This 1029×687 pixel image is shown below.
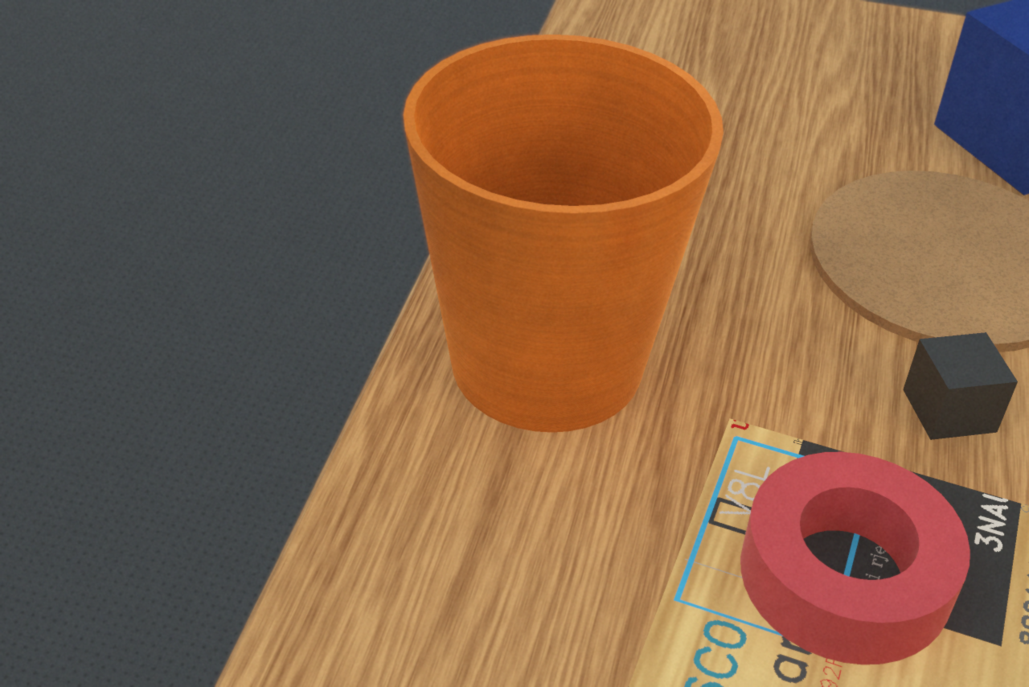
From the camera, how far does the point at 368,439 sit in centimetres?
40.3

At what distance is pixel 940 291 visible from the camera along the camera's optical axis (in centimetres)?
45.7

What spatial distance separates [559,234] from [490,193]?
0.021 meters

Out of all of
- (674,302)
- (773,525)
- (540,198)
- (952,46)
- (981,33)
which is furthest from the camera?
(952,46)

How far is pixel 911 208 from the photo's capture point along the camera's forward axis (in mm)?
492

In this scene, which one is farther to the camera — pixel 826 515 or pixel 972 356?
pixel 972 356

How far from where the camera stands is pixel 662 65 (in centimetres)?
38.7

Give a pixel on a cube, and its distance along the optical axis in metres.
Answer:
(959,385), 0.396 metres

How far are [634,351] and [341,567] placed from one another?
106 millimetres

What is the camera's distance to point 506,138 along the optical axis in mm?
411

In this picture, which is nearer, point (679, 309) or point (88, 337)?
point (679, 309)

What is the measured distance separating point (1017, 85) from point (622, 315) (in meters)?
0.217

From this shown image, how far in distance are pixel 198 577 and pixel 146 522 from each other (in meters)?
0.107

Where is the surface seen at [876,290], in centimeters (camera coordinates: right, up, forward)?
(12.6, 1.9, 45.7)

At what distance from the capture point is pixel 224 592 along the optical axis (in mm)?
1477

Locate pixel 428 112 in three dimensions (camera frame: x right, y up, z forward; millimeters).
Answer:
(-25, 67, 379)

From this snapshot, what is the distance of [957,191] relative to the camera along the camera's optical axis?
50.0cm

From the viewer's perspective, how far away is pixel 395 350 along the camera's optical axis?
433 millimetres
